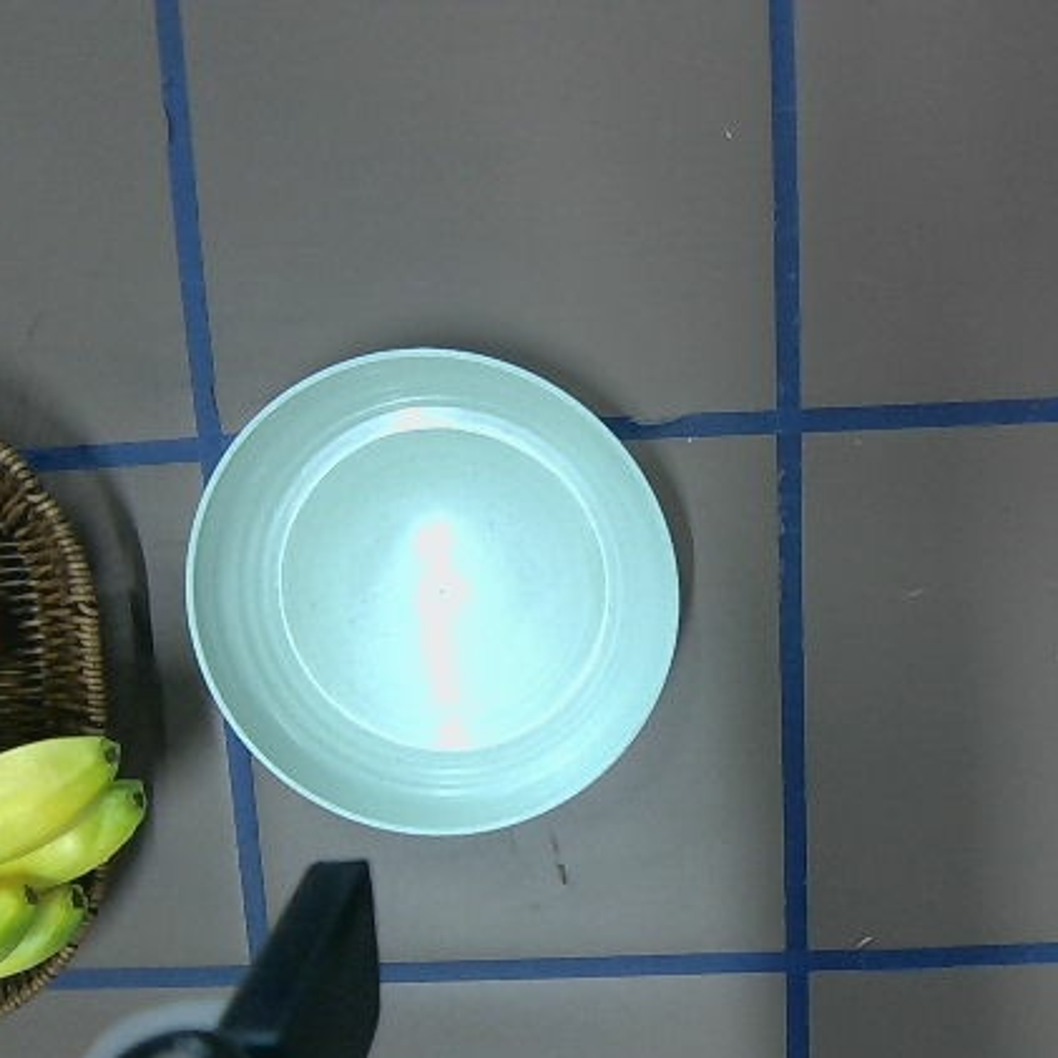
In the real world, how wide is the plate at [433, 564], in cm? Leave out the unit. 19.6
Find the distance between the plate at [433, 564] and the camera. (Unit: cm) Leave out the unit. 48.6
